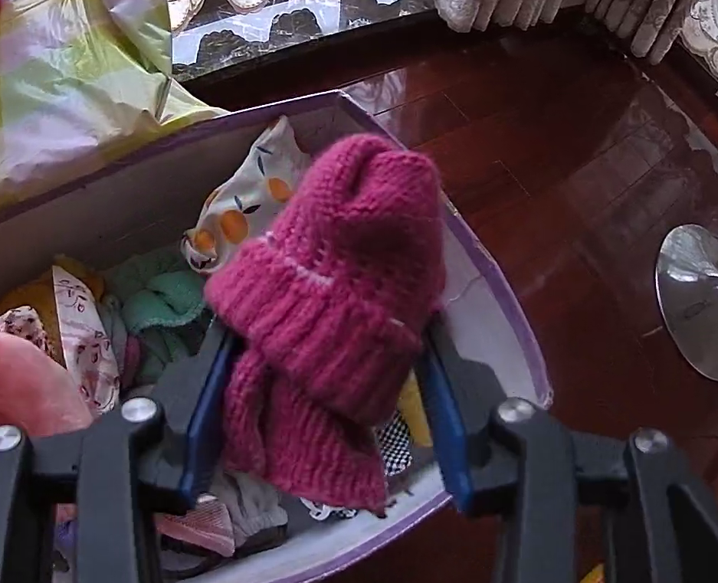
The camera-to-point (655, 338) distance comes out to 92.1 cm.
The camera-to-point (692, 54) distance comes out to 123.4 cm.
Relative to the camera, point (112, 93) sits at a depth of 23.0 cm.
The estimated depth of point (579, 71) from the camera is 126.9 cm.
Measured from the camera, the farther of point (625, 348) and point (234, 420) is point (625, 348).
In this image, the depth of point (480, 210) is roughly 98.0 cm.
